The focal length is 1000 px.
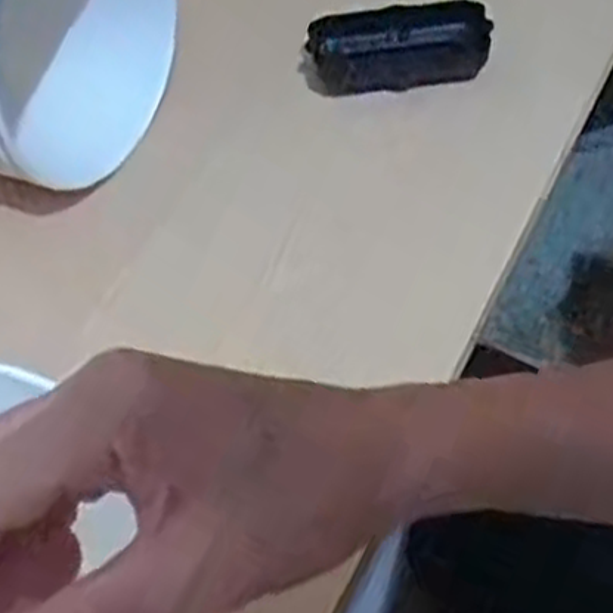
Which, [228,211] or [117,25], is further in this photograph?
[228,211]

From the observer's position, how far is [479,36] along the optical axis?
61.8 centimetres

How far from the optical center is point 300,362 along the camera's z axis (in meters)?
1.072

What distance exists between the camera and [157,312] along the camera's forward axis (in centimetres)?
106.1

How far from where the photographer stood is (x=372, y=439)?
299 millimetres

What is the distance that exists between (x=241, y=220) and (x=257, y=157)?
0.076 m

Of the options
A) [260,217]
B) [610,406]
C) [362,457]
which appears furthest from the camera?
[260,217]

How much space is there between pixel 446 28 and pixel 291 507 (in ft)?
1.412

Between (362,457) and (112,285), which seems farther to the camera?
(112,285)

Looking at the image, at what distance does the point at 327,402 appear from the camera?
29.6cm

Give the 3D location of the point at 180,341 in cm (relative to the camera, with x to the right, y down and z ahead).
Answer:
(-13.2, 3.8, 107.4)

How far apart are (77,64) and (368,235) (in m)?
0.427

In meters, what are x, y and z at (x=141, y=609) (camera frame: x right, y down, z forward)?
(-0.044, 0.081, 0.269)

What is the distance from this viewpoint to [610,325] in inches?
50.61

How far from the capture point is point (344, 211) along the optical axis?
0.963 meters

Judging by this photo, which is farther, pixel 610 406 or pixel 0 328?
pixel 0 328

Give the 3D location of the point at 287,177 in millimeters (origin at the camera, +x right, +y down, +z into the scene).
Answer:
(-18, -121, 954)

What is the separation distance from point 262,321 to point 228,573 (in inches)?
30.98

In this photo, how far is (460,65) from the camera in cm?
62.2

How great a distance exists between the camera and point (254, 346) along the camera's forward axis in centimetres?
107.3

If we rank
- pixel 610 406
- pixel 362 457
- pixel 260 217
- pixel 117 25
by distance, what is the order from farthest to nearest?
pixel 260 217 → pixel 117 25 → pixel 610 406 → pixel 362 457

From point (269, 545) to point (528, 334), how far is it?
1.058 metres

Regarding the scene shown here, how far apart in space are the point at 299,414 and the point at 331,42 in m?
0.392
